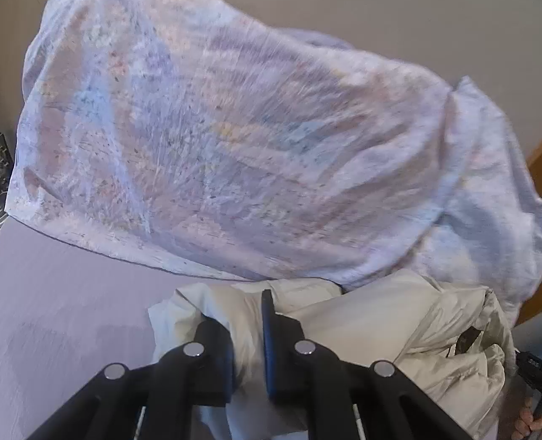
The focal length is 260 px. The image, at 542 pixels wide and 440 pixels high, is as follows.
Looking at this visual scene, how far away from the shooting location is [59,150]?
0.213 meters

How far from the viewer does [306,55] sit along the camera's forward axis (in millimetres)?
193

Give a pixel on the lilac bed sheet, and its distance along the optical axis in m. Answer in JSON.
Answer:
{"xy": [52, 318], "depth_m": 0.194}

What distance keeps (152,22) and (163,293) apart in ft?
0.946

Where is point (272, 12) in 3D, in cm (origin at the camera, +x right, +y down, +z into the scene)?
(0.8, -23.8, 22.9)

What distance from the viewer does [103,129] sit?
21.0 cm

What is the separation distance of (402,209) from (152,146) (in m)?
0.290

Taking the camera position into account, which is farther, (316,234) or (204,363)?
(316,234)

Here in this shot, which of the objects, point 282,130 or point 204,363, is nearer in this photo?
point 204,363

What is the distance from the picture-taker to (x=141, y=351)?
0.224m

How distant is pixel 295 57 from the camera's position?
0.192 meters

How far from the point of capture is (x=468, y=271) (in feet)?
1.093

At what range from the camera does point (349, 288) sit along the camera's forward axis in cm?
32.8

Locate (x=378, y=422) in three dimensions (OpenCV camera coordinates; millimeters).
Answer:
(31, 54, 51)

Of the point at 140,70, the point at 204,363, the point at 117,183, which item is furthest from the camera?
the point at 117,183

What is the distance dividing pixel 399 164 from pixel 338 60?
12.4 cm

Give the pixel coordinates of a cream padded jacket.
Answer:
[389, 331]

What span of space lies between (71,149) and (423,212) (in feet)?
1.433

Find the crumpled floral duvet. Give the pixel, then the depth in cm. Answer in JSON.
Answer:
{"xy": [241, 137], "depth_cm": 21.7}

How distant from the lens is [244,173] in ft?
0.763
